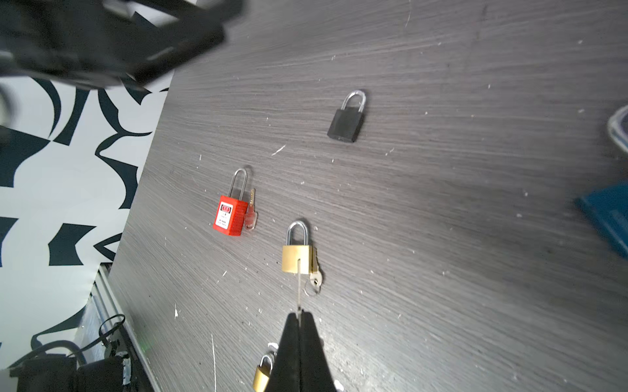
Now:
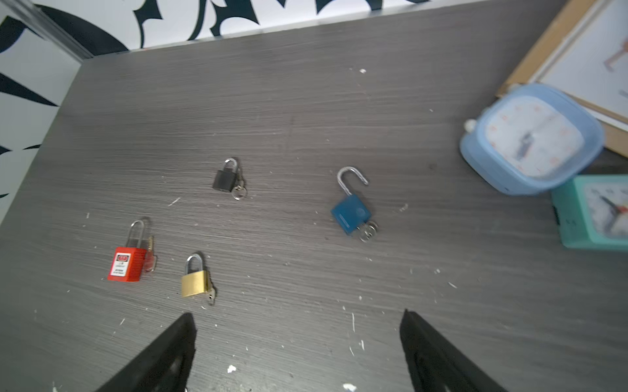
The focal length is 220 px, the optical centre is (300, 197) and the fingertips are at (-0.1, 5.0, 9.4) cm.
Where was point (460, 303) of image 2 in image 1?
out of view
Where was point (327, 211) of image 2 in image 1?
[561, 196]
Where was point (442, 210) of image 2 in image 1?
out of view
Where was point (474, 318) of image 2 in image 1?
out of view
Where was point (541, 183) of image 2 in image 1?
out of view
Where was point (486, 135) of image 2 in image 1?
out of view
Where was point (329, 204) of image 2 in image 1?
[567, 182]
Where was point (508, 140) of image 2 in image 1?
out of view
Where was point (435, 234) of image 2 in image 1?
out of view
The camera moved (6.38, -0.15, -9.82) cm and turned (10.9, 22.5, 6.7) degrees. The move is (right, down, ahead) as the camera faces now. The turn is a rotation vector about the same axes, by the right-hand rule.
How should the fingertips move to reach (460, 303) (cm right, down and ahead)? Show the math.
Same point in image 1: out of view, so can't triangulate
Depth ≈ 22.5 cm
Right of the camera ≈ 16.4 cm
Down from the camera ≈ 10.2 cm
Offset = (right, down, depth) - fingertips = (16.4, 10.2, 22.5) - (-0.1, 5.0, 9.4) = (16.5, 5.2, 13.1) cm
Would the fingertips close on that exact spot? no
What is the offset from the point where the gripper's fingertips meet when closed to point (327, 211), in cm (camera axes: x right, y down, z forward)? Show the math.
Same point in image 1: (561, 196)
Lens distortion: small
Corrected for the turn = (561, 196) rotated by (-10.9, -22.5, -6.7) degrees = (415, 215)
Disparity in x = 415 - 327 = 88 px
Pixels from centre = 415 - 300 = 115 px
Depth = (focal length × move right - pixels from centre × move ahead) / disparity = (220 × 6.38 - 115 × (-9.82)) / 88 = (1403.6 - (-1129.3)) / 88 = 2532.9 / 88 = 28.8 cm
Right of the camera ≈ 3.6 cm
Down from the camera ≈ 1.6 cm
Offset = (right, down, depth) - fingertips = (3.6, 1.6, 28.8) - (-0.1, 5.0, 9.4) = (3.7, -3.4, 19.4) cm
Would the fingertips close on that exact spot? no
